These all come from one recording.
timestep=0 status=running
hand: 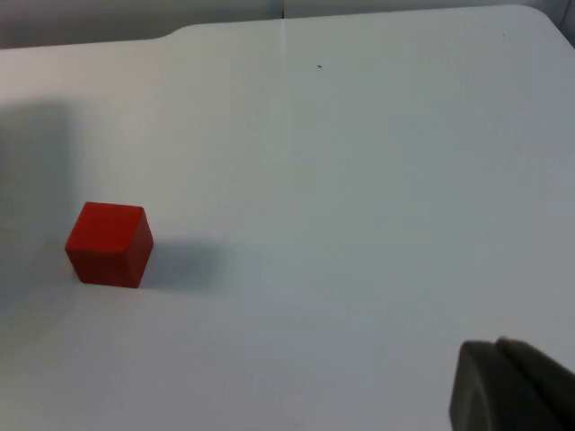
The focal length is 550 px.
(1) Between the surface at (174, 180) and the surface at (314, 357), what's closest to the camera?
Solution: That would be the surface at (314, 357).
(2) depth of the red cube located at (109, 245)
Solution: It's about 42.0 cm away.
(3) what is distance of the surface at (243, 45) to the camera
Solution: Maybe 69.7 cm.
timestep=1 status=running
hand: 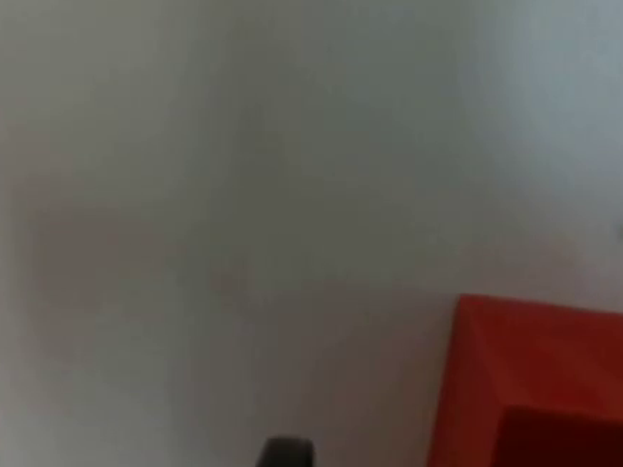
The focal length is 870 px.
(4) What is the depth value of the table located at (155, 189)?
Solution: Estimated at 16.5 cm.
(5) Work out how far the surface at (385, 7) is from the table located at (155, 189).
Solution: 5.4 cm
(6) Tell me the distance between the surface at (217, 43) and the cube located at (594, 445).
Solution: That's roughly 9.4 cm.
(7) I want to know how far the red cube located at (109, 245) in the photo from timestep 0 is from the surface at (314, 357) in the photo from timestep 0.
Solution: approx 17.8 cm
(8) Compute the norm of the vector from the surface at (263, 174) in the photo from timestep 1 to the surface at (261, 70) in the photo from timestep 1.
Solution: Looks like 1.9 cm.
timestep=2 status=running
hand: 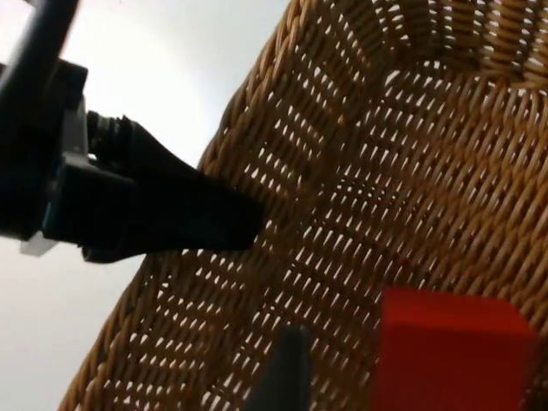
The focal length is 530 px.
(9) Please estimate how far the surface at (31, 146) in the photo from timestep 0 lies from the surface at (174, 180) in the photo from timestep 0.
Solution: Around 16.3 cm, point to point.
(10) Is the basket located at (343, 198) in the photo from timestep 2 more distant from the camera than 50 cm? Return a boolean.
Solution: False
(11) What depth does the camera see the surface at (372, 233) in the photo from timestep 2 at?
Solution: It's about 28.7 cm away.
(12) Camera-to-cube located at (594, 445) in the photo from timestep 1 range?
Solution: The camera is 11.9 cm from the cube located at (594, 445) in the photo from timestep 1.
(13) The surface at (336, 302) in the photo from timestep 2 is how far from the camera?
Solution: Depth: 28.5 cm.
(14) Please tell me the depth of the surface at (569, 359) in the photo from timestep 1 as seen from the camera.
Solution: It's roughly 13.8 cm from the lens.
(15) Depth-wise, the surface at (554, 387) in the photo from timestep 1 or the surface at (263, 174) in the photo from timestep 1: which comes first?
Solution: The surface at (554, 387) in the photo from timestep 1 is the nearer one.
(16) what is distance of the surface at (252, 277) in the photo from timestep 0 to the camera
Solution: It's about 46.2 cm away.
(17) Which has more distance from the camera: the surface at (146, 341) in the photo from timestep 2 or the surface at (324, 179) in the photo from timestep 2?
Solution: The surface at (324, 179) in the photo from timestep 2.
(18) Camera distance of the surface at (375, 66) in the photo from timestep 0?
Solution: 66.2 cm.
